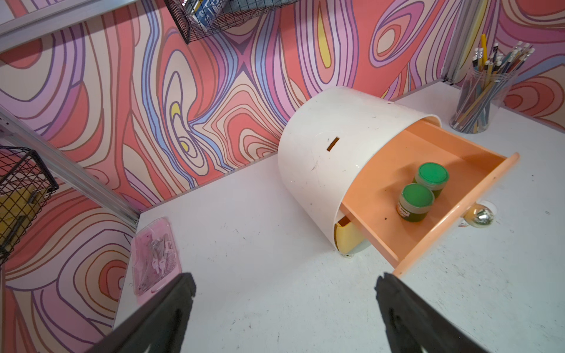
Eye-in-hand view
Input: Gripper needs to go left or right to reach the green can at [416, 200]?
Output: I'm going with right.
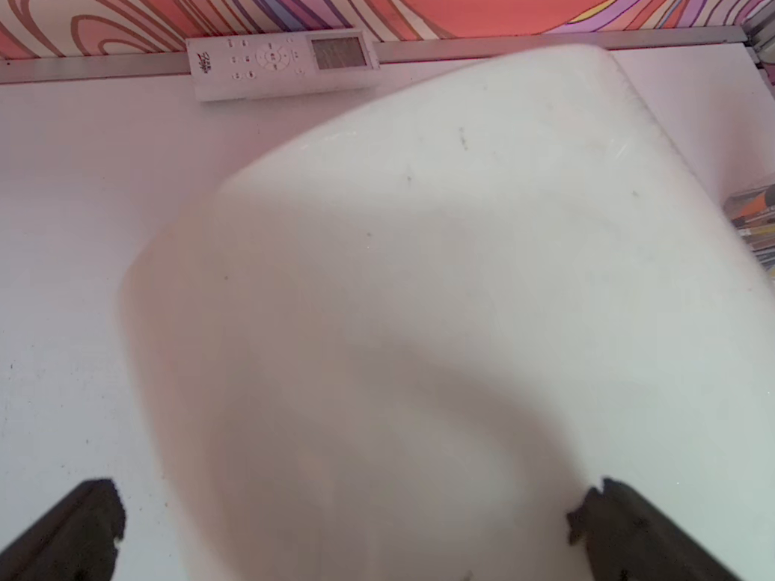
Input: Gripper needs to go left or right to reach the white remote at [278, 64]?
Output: I'm going with left.
